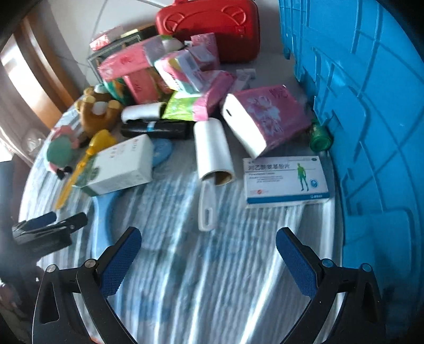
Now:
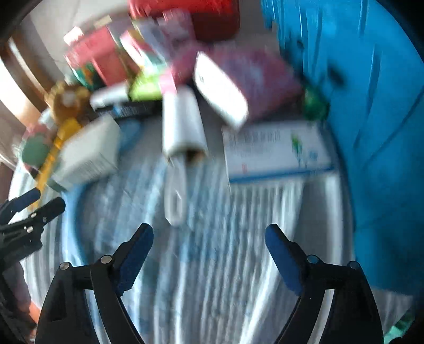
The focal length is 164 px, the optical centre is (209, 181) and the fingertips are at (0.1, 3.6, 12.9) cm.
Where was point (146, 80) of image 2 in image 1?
[179, 105]
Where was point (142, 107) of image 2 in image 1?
[174, 130]
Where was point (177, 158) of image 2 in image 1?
[208, 180]
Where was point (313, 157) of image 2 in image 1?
[314, 185]
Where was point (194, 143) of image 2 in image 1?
[224, 168]
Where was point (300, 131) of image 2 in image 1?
[305, 163]
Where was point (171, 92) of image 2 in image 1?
[204, 122]
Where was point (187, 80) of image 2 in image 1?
[215, 108]
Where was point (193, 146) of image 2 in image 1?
[223, 171]
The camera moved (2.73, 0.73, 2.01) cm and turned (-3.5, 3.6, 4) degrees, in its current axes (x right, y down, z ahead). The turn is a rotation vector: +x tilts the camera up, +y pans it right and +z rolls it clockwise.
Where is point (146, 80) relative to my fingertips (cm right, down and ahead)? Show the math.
Same point in image 1: (179, 105)
Lens distortion: too large to triangulate
Depth ≈ 21.8 cm
Right of the camera ≈ -10.4 cm
Down from the camera ≈ -16.8 cm
Offset = (right, down, depth) - fingertips = (-10.4, -16.8, 21.8) - (0.1, 3.6, 12.9) = (-10.5, -20.4, 8.9) cm
Would closing now pinch that exact spot? no
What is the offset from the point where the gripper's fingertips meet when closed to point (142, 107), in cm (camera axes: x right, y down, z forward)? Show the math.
Same point in image 1: (174, 130)
Lens distortion: too large to triangulate
Depth ≈ 23.0 cm
Right of the camera ≈ -10.9 cm
Down from the camera ≈ -12.0 cm
Offset = (right, down, depth) - fingertips = (-10.9, -12.0, 23.0) - (0.1, 3.6, 12.9) = (-11.0, -15.6, 10.1) cm
Would closing now pinch that exact spot? no
